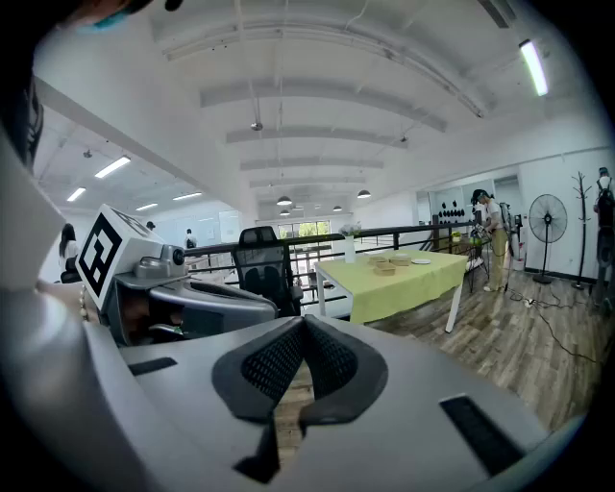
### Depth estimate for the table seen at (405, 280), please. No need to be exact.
The camera is 27 inches from the table seen at (405, 280).

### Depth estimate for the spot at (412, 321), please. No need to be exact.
The camera is 50 inches from the spot at (412, 321).

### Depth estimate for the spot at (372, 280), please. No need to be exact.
The camera is 30 inches from the spot at (372, 280).

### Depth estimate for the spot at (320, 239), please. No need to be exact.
The camera is 61 inches from the spot at (320, 239).

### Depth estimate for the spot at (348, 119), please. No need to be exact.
The camera is 112 inches from the spot at (348, 119).

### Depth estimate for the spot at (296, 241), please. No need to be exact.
The camera is 59 inches from the spot at (296, 241).

